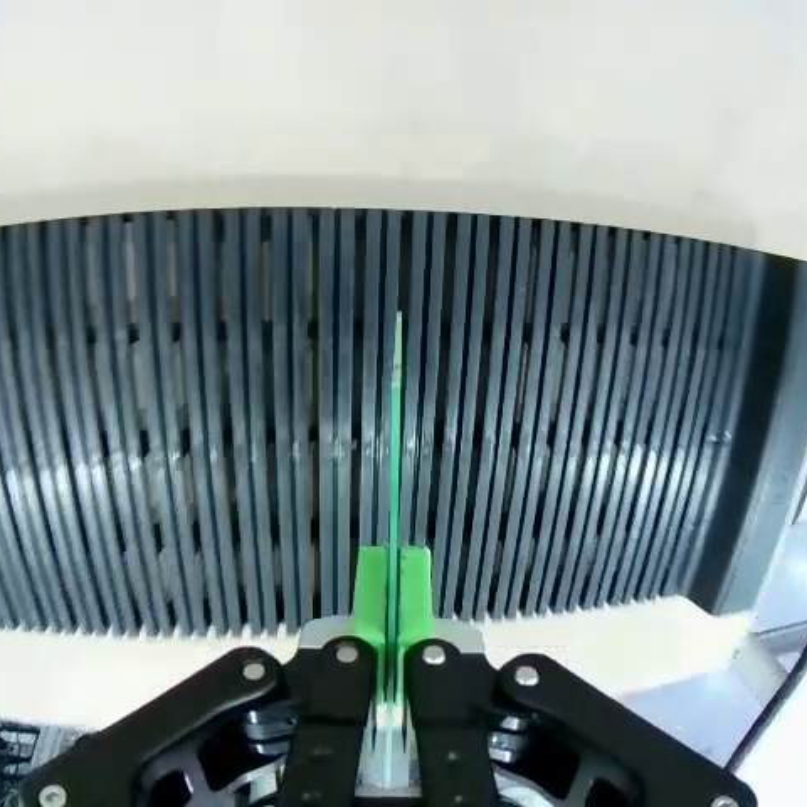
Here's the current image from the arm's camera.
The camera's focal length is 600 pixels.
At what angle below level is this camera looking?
68°

